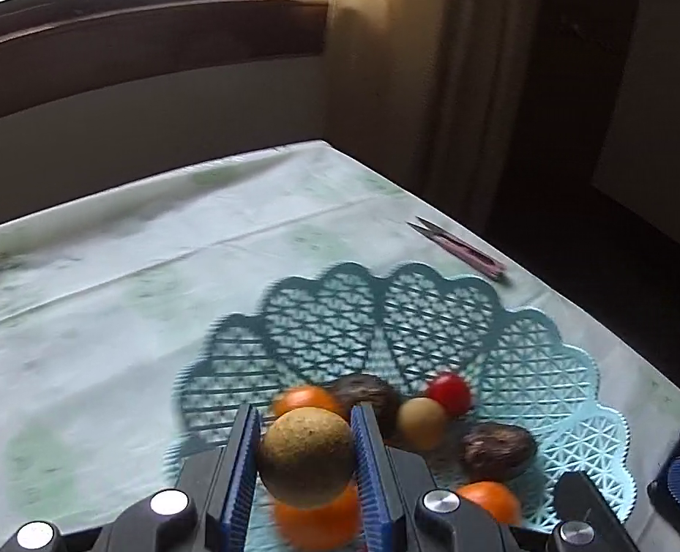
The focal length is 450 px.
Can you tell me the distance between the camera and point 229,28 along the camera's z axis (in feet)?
2.147

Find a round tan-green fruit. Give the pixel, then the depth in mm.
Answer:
[307,460], 103 mm

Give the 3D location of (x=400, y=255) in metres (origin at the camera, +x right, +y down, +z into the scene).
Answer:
(0.051, -0.018, 0.376)

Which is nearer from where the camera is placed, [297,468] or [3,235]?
[297,468]

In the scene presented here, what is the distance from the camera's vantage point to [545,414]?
8.88 inches

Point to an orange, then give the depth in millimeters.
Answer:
(321, 522), 164 millimeters

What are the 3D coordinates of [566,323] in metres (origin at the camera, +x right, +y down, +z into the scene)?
(0.183, 0.036, 0.330)

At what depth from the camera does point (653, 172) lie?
6.224ft

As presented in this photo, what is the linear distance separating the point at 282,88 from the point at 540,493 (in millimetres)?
764

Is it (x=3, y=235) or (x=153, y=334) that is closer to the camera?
(x=153, y=334)

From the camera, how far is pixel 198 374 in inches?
7.62

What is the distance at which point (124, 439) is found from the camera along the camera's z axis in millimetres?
214

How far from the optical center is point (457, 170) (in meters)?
0.963

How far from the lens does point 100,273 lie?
0.319m

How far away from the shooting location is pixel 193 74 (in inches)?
25.77

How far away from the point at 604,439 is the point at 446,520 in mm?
169

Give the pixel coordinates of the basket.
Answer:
[588,463]

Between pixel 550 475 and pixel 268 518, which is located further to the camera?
pixel 550 475

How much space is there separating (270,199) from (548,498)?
346 millimetres

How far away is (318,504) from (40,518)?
169mm
